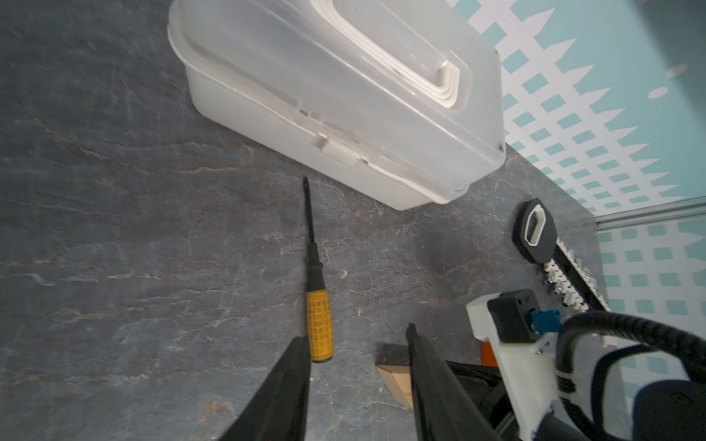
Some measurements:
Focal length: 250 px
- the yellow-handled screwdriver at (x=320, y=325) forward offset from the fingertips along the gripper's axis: 8.7 centimeters.
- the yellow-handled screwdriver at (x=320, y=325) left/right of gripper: Left.
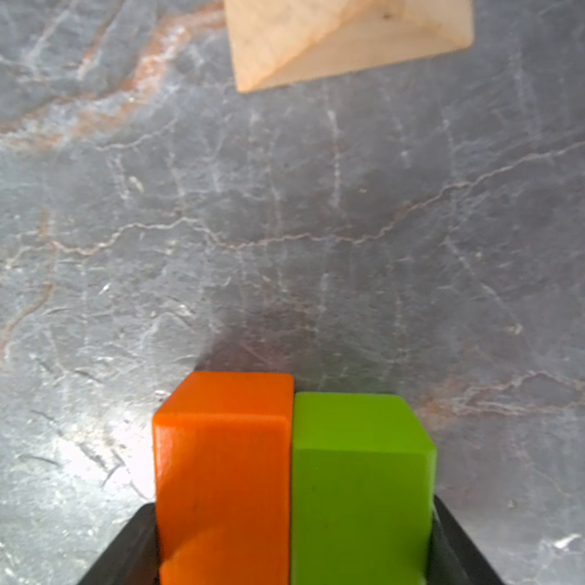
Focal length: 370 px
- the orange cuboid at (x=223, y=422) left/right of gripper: Left.
